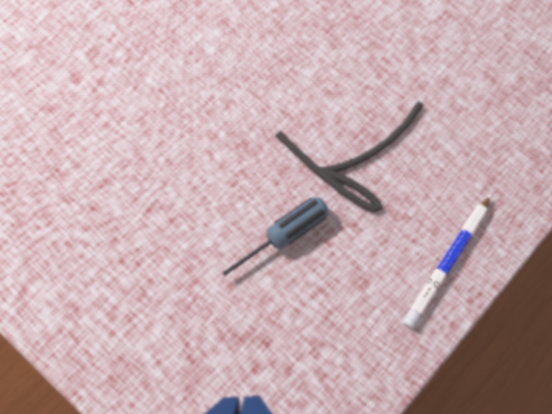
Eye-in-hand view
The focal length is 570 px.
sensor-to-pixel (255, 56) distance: 18.7 inches.
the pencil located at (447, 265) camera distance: 16.3 inches.
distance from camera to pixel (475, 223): 16.7 inches.
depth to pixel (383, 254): 16.7 inches.
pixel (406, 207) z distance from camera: 17.2 inches.
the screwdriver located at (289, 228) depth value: 16.2 inches.
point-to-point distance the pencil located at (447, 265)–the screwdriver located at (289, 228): 4.7 inches.
